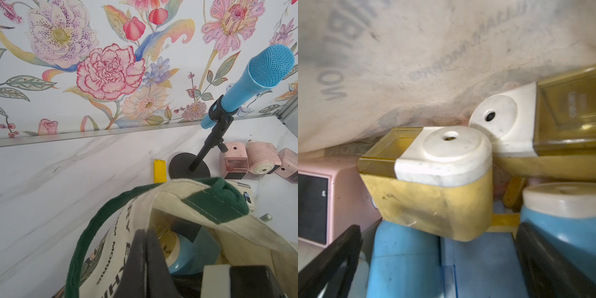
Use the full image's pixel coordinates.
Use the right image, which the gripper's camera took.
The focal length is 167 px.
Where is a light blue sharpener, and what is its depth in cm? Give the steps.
Pixel: (405, 260)
Edge pixels: (371, 259), (441, 259)
Span in pixels = 441 − 371 = 70 px
Real span ≈ 5.5 cm
Depth = focal length × real span ÷ span in pixels = 167 × 5.5 ÷ 70 = 13.1 cm
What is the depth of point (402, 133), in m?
0.124
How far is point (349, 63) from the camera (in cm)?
7.9
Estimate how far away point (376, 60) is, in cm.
8.1
